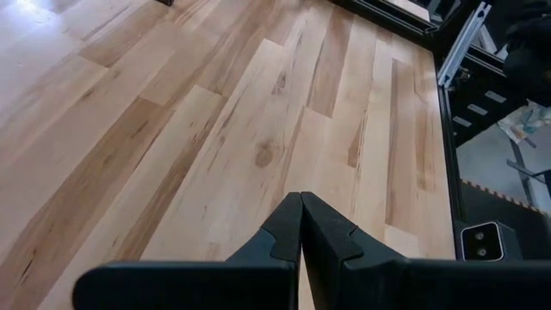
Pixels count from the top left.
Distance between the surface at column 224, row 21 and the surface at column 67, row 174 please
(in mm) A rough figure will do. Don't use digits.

Two hundred ninety-eight millimetres

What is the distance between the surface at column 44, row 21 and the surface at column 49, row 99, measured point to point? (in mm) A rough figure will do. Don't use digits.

One hundred seventeen millimetres

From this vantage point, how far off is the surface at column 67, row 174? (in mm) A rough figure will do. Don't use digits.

Two hundred thirty-nine millimetres

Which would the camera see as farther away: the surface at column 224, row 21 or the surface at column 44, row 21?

The surface at column 224, row 21

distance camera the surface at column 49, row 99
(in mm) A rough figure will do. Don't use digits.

Two hundred sixty-nine millimetres

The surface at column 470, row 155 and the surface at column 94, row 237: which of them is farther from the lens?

The surface at column 470, row 155

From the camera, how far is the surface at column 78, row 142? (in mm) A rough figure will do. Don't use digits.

Two hundred fifty-six millimetres

